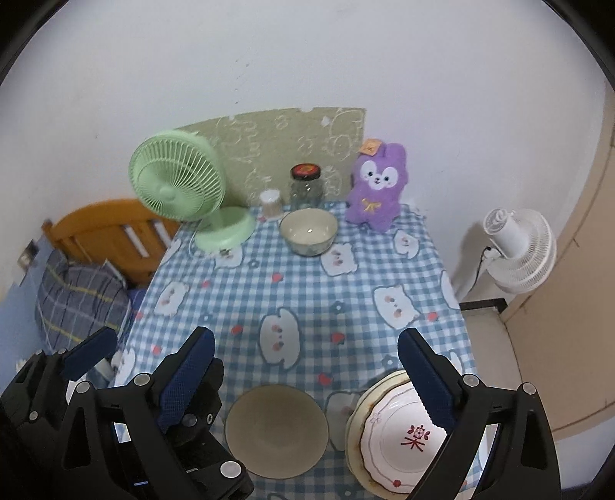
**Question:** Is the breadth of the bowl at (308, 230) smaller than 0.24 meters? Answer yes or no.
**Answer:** yes

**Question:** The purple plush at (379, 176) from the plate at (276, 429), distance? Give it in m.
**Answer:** About 0.534 meters, straight-line.

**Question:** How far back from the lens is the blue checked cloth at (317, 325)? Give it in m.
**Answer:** Roughly 0.420 meters from the viewpoint.

